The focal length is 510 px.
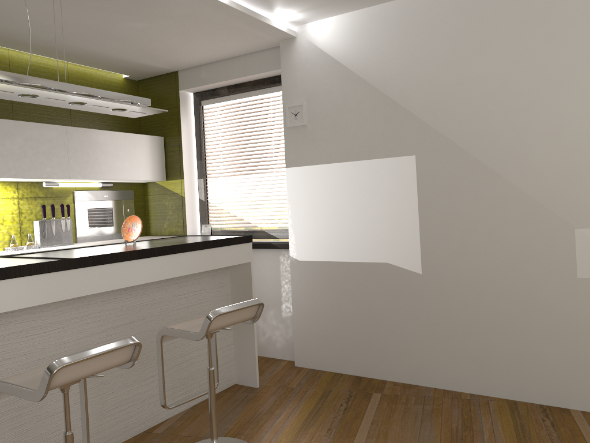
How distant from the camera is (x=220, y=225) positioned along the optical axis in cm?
500

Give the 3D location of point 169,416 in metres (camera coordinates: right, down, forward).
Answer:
(-0.82, 1.27, 3.32)

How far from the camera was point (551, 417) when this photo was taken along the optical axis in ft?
10.0

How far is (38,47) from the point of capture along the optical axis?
402 centimetres

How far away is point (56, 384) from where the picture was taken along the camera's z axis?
1.82 meters

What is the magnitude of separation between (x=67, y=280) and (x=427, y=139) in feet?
8.02

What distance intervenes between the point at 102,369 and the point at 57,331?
846 mm

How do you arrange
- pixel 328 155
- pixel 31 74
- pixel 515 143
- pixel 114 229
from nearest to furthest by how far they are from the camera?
pixel 515 143
pixel 328 155
pixel 31 74
pixel 114 229

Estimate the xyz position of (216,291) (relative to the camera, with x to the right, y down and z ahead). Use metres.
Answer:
(-0.57, 0.51, 3.73)

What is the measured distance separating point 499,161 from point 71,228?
3.43 meters

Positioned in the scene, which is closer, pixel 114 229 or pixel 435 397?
pixel 435 397

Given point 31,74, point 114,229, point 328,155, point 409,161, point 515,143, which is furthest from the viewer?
point 114,229

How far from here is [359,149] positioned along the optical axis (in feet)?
12.6

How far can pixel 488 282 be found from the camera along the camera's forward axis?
339 cm

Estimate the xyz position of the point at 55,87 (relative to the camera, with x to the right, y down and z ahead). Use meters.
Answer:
(-1.30, -0.72, 2.77)

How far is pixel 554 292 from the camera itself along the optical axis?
318cm

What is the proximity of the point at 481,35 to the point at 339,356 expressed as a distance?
2525 millimetres

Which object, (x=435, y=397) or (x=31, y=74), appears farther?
(x=31, y=74)

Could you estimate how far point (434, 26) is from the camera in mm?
3482

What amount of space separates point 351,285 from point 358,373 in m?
0.68

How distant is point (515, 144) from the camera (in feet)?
10.7

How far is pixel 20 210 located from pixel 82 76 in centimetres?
136
